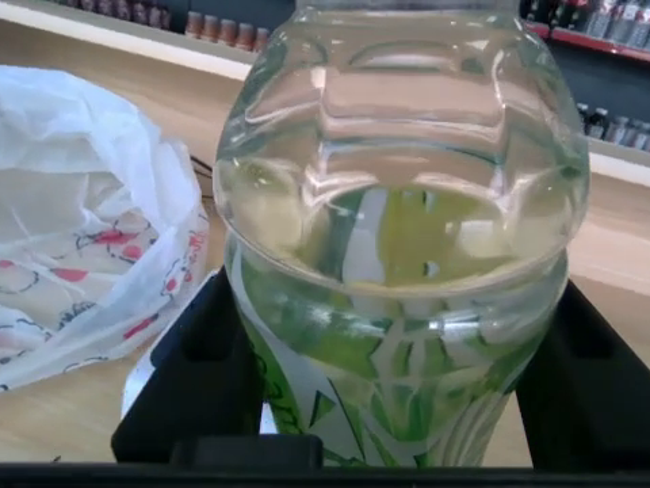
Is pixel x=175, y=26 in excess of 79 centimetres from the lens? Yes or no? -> yes
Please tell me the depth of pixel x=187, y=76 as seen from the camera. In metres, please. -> 0.626 metres from the camera.
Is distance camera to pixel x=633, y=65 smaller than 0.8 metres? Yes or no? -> no
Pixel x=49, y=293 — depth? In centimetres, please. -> 37.4 centimetres from the camera.
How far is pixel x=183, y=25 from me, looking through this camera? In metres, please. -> That's 1.946 metres.
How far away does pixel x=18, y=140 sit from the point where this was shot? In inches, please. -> That's 18.3 inches.
